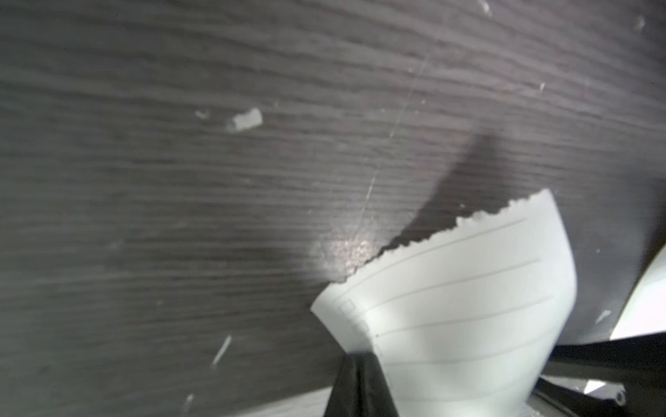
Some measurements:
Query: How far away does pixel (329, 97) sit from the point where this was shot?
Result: 0.060 m.
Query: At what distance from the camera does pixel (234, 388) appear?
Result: 0.081 m.
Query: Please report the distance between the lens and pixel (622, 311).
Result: 0.135 m.
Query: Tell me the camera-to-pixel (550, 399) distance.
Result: 0.116 m.
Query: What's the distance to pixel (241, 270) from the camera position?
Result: 0.069 m.
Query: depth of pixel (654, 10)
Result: 0.072 m.
